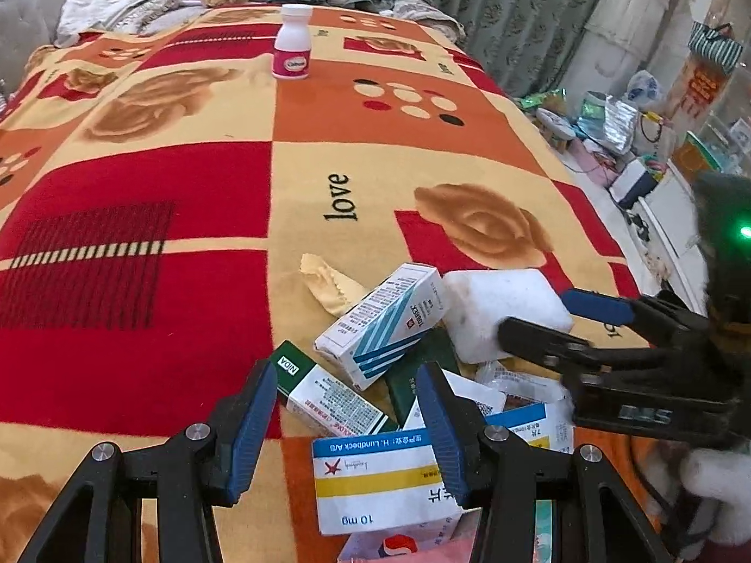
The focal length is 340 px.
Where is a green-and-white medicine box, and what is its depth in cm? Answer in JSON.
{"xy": [334, 396], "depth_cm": 15.9}
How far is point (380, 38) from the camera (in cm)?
56.9
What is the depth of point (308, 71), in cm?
38.6
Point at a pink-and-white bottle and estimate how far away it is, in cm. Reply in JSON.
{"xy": [292, 42], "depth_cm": 33.9}
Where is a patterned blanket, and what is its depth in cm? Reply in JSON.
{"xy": [133, 286], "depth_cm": 19.0}
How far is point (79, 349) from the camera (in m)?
0.16
